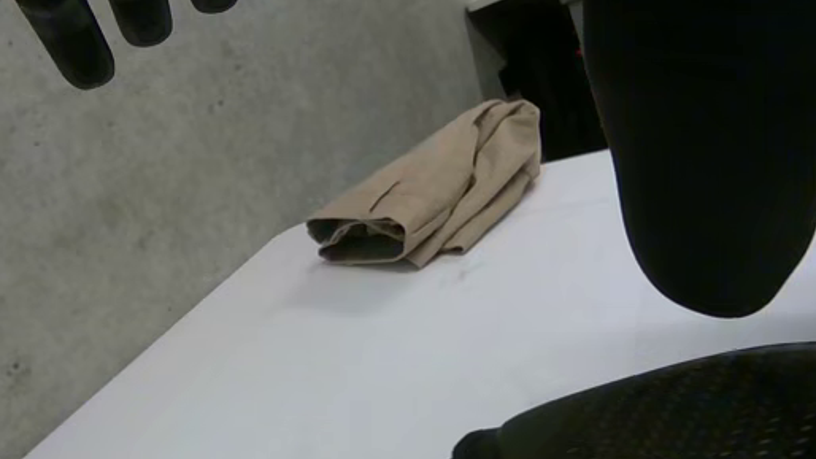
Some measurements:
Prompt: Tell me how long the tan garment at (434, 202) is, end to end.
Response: 0.245 meters

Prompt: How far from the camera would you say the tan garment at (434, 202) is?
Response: 0.580 meters

